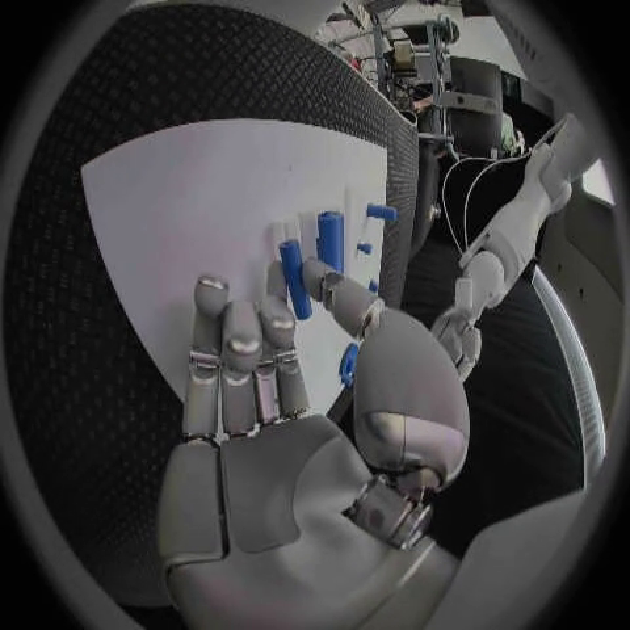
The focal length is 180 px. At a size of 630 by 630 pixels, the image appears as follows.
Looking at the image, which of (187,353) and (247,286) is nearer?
(187,353)

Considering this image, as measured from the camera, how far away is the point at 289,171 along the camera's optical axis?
0.132m

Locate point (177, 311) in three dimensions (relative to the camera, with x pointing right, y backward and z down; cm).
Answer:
(-8.8, -9.6, -0.1)

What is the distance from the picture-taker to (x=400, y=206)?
40.2 centimetres

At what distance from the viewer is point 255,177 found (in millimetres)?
113

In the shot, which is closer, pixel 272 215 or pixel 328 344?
pixel 272 215

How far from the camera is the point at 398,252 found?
478 mm

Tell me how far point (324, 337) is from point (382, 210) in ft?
0.555

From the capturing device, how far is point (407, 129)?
33.2 centimetres

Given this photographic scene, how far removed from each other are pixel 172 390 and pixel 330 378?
0.256 m

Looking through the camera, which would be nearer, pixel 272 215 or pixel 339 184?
pixel 272 215

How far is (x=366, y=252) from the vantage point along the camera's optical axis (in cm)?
23.7

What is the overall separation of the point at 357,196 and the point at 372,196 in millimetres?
54

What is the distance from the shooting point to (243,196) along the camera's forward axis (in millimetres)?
110

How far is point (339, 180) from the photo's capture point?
184 mm

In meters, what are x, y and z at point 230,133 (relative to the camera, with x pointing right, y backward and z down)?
(-0.055, -0.087, -0.097)

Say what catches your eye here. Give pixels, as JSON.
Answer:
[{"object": "blue peg", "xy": [295, 277]}]

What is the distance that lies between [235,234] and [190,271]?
0.038m
